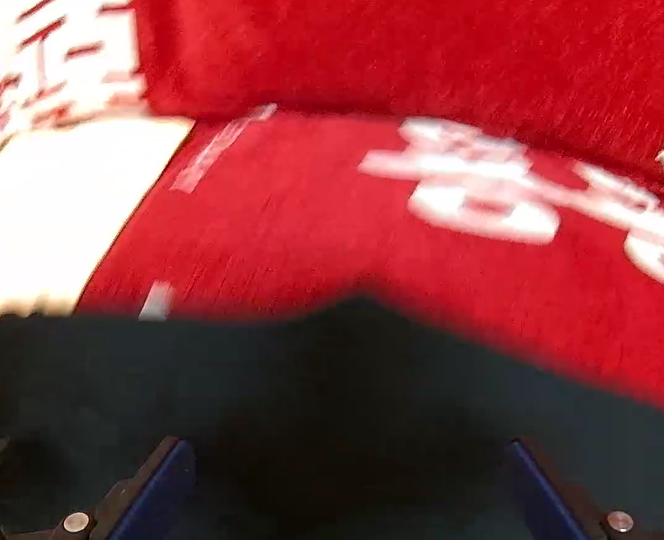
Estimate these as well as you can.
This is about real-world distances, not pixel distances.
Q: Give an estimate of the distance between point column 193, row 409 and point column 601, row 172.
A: About 0.450 m
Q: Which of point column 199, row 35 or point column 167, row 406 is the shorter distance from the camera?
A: Point column 167, row 406
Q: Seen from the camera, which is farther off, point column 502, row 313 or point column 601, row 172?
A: Point column 601, row 172
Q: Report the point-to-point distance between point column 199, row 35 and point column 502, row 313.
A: About 0.419 m
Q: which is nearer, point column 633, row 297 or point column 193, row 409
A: Point column 193, row 409
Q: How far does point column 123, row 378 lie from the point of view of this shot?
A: About 0.167 m
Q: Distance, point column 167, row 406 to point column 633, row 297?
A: About 0.310 m
